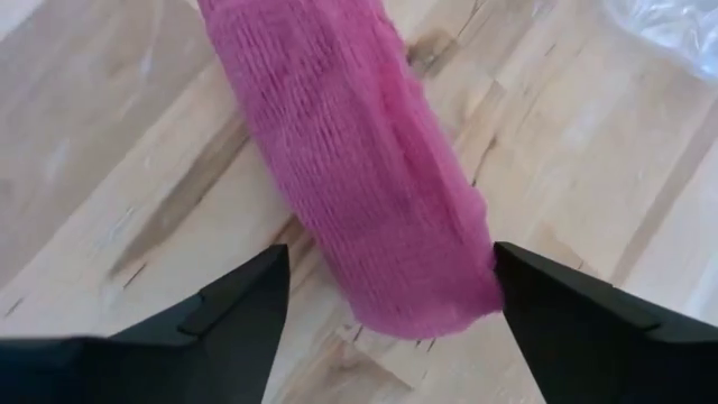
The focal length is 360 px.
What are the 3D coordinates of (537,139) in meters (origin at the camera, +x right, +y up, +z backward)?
(0.073, 0.024, -0.145)

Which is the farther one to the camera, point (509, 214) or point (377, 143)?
point (509, 214)

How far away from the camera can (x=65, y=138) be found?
0.105 metres

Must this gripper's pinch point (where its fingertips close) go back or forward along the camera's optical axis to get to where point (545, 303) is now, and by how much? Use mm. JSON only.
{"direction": "back", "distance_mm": 29}

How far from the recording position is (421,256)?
9.9cm

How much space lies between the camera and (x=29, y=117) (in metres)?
0.102

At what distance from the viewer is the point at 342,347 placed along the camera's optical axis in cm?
12.5

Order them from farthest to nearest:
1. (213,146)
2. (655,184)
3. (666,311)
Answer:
1. (655,184)
2. (213,146)
3. (666,311)

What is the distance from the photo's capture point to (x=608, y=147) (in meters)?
0.154

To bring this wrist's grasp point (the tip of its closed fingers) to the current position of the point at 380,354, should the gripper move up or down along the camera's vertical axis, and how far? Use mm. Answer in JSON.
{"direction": "down", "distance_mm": 36}

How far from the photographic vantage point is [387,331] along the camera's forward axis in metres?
0.108

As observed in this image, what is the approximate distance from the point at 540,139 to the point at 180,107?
0.133 meters

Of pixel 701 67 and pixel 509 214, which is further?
pixel 701 67

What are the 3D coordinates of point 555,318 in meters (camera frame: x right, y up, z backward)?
(0.043, -0.025, -0.077)

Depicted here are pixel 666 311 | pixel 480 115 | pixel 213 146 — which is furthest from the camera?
pixel 480 115

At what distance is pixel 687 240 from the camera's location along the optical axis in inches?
6.48

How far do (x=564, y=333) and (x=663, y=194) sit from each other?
0.132 m

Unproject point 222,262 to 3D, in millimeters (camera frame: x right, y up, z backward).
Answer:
(-43, -20, -115)

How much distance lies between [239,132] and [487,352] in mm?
121

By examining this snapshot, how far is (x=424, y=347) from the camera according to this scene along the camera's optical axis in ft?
0.433

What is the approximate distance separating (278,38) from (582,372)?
0.101 m

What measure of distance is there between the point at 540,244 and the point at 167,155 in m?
0.139

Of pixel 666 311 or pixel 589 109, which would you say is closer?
pixel 666 311

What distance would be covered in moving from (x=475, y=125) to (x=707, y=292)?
14.1cm

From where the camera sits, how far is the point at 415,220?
9.7cm

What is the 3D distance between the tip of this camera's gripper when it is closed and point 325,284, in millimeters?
27

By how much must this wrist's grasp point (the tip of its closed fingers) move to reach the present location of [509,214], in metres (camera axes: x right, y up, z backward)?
(0.049, 0.013, -0.032)
